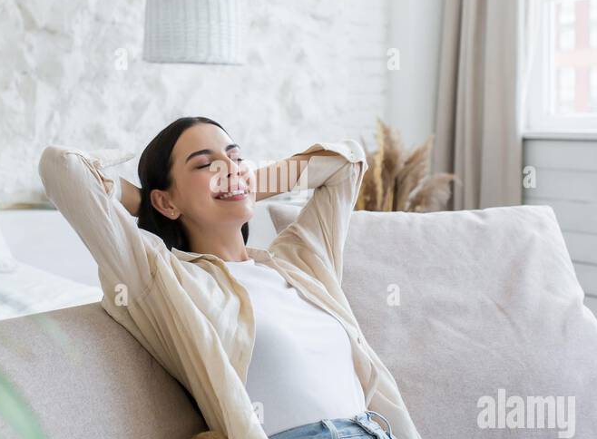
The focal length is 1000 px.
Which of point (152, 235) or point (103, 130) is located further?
point (103, 130)

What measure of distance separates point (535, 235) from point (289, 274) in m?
0.59

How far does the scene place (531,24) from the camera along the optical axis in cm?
432

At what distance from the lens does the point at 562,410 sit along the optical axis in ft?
6.03

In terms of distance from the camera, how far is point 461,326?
1.90 metres

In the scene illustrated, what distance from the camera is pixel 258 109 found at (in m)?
4.33

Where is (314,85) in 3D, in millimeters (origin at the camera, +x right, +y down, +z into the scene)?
(70, -602, 4495)

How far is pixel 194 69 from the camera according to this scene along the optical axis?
4.13 m

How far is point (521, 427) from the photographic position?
5.88 feet

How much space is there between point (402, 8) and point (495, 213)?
272 centimetres

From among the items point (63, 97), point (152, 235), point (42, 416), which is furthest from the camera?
point (63, 97)

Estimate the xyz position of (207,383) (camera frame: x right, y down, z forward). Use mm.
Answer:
(-137, 246, 1494)

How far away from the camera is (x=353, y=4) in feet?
15.1

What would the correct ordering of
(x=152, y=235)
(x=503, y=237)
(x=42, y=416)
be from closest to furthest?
(x=42, y=416), (x=152, y=235), (x=503, y=237)

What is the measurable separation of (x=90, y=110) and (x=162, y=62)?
2.25ft

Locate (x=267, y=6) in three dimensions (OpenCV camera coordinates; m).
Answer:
(-0.14, -0.92, 4.33)

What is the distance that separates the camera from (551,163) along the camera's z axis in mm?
4238

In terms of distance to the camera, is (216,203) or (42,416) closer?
(42,416)

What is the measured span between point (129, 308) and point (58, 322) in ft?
0.38

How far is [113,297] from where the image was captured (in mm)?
1562

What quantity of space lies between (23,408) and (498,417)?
134cm

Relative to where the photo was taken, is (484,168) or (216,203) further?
(484,168)

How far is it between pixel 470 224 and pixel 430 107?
8.98 ft
